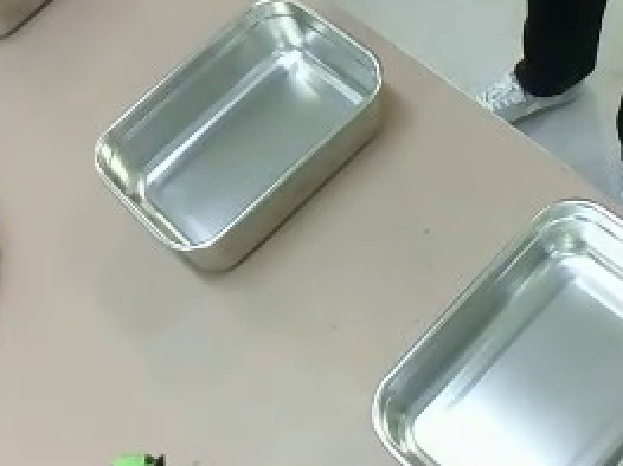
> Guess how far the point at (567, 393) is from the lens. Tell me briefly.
The depth of the point at (567, 393) is 48.4 centimetres.
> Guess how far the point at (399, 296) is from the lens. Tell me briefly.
The depth of the point at (399, 296) is 53.4 centimetres.
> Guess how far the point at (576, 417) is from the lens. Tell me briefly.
The depth of the point at (576, 417) is 47.7 centimetres.
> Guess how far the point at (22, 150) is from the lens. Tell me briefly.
The depth of the point at (22, 150) is 65.8 centimetres.
